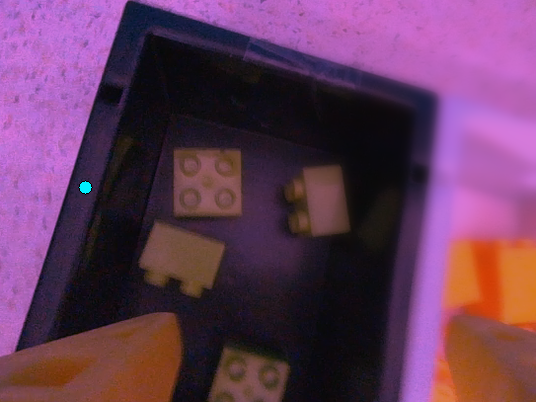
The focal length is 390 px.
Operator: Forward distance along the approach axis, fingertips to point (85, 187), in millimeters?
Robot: 37 millimeters
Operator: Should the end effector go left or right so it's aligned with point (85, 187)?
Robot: left
